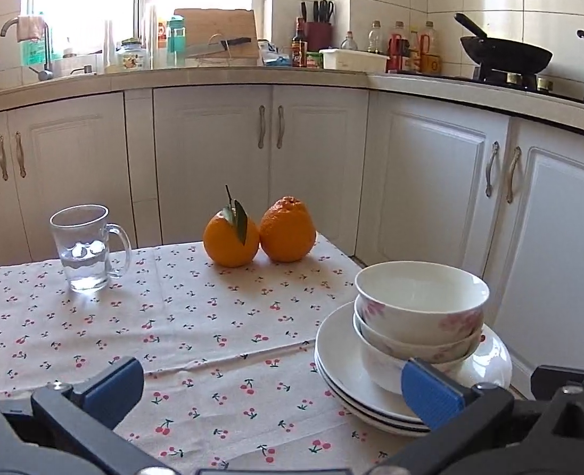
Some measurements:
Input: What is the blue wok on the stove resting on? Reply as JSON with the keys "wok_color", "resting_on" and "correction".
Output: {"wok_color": "black", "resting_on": "stove burner", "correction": "The wok is black, not blue."}
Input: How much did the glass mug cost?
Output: Can't tell from the photo.
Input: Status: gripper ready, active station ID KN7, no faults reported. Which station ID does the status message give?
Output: KN7
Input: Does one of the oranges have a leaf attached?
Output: Yes, the orange on the left has a green leaf on its stem.
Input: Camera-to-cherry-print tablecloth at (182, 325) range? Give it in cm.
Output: About 41.6 cm
